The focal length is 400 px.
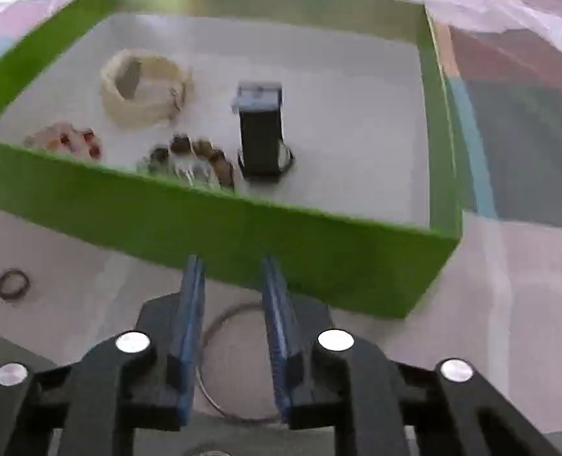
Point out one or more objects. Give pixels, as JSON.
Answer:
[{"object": "thin bangle", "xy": [233, 366]}]

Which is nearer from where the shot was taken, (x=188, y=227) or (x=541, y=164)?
(x=188, y=227)

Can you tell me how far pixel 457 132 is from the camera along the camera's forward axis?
27.0cm

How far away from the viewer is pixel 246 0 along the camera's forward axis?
269 millimetres

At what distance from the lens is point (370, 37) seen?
10.81 inches

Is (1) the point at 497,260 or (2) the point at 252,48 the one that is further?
(2) the point at 252,48

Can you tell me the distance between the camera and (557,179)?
0.244 metres

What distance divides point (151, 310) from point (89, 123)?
0.222 m

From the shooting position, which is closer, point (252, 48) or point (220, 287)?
point (220, 287)

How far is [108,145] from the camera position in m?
0.250

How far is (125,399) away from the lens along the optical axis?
6.6 cm

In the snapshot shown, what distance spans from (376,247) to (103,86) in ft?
0.694

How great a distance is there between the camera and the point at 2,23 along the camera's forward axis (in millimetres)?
388

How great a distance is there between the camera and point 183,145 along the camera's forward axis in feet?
0.800

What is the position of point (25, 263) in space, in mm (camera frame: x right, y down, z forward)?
(-146, 26, 197)

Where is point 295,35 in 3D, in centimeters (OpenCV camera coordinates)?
(1.4, -14.9, 28.6)

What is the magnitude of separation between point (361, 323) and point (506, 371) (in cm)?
8.4

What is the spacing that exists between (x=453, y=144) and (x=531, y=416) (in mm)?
144
